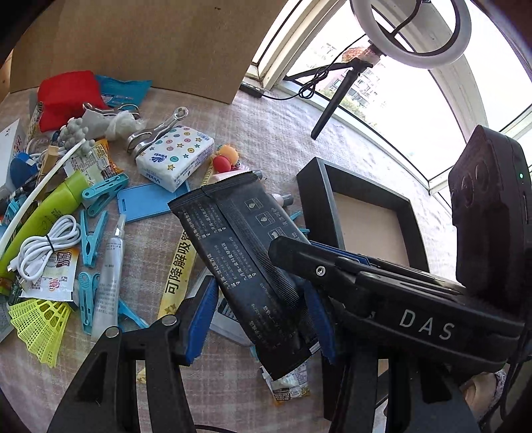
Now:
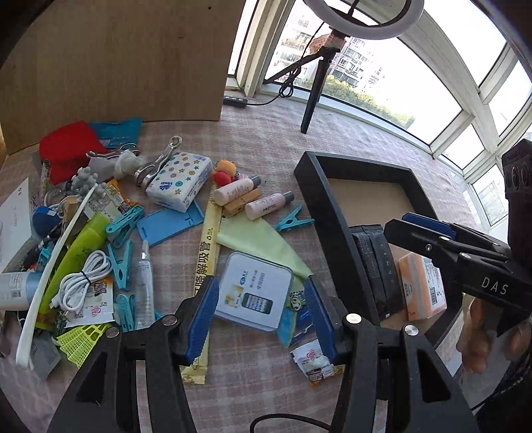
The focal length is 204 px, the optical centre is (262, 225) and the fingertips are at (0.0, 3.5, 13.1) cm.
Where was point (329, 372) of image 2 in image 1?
[297, 393]
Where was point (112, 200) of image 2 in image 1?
[97, 161]
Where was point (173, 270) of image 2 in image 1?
[147, 255]
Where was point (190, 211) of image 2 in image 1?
[179, 192]
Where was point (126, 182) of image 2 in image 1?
[117, 145]
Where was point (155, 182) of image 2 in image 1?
[148, 152]
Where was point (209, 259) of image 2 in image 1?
[189, 251]
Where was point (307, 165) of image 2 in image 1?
[313, 171]
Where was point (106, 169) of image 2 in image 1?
[99, 126]
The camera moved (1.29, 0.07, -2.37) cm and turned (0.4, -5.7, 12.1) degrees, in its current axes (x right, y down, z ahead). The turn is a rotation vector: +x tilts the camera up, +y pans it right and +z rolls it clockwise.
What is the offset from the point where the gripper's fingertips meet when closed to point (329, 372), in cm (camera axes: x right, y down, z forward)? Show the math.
In image 1: (297, 393)
Lens distortion: too large to triangulate
Depth ≈ 17.1 cm
Right of the camera ≈ 7.3 cm
Down from the camera ≈ 15.9 cm
Offset = (right, down, depth) − fingertips = (7.3, 15.9, 17.1) − (0.0, 3.5, 13.1) = (7.3, 12.4, 4.0) cm
Between the fingers? no
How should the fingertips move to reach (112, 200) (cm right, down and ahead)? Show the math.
In image 1: (97, 161)
Lens distortion: too large to triangulate
Depth ≈ 19.1 cm
Right of the camera ≈ -17.5 cm
Down from the camera ≈ -3.0 cm
Offset = (right, down, depth) − fingertips = (-17.5, -3.0, 19.1) − (0.0, 3.5, 13.1) = (-17.5, -6.5, 6.0) cm
Between the fingers? no
